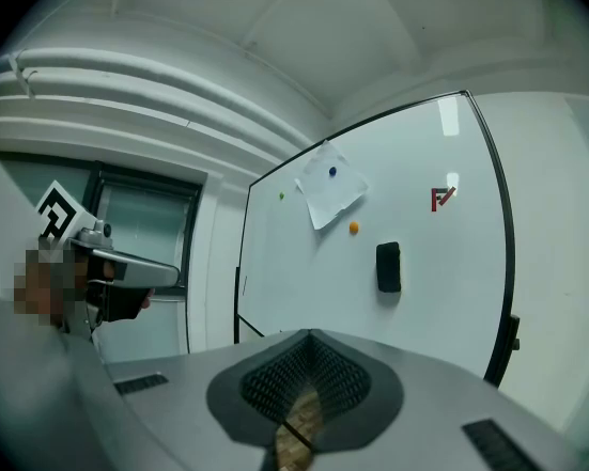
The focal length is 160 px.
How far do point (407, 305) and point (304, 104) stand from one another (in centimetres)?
228.9

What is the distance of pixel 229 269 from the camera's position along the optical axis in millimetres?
1178

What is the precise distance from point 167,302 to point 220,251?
66.0 cm

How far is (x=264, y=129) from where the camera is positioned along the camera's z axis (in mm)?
1048

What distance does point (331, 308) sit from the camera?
17.78 inches

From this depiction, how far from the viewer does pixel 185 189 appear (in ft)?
4.007

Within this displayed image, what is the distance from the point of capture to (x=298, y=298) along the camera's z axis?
1.868 feet

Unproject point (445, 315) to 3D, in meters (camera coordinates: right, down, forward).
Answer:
(0.309, 0.162, 0.228)

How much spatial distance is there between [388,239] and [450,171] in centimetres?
22.6

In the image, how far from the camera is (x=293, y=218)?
26.57 inches

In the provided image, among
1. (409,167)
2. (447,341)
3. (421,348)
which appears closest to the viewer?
(447,341)

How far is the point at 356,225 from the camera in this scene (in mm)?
433

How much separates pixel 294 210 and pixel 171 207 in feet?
3.886

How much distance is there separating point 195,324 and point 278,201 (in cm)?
103.1

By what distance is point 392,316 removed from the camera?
0.313 meters

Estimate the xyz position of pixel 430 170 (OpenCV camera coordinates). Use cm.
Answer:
(32.3, -16.5, 30.3)

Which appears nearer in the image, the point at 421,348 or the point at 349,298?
the point at 421,348

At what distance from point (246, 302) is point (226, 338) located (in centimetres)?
50.5

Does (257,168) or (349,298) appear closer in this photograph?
(349,298)

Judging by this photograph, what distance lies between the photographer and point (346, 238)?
18.09 inches

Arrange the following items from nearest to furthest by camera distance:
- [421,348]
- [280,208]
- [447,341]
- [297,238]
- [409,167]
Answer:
[447,341], [421,348], [409,167], [297,238], [280,208]

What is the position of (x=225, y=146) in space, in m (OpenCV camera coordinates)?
(-0.540, -0.686, 1.138)
